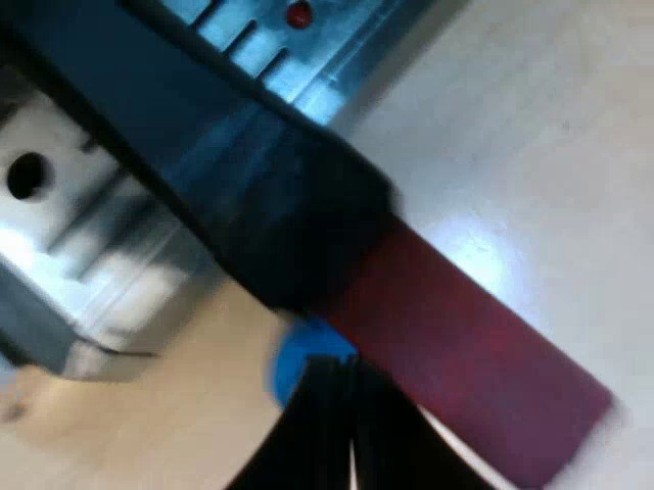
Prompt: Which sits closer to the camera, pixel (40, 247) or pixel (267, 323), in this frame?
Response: Pixel (40, 247).

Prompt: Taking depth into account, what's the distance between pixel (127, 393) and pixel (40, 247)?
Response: 8.7 cm.

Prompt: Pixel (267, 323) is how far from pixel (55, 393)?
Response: 10.0 cm.

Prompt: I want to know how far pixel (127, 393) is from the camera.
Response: 28.2 cm.

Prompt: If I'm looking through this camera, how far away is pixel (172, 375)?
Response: 28.3 cm.

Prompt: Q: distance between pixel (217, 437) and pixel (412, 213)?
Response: 13.6 cm.

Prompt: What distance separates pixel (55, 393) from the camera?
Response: 28.1 cm.

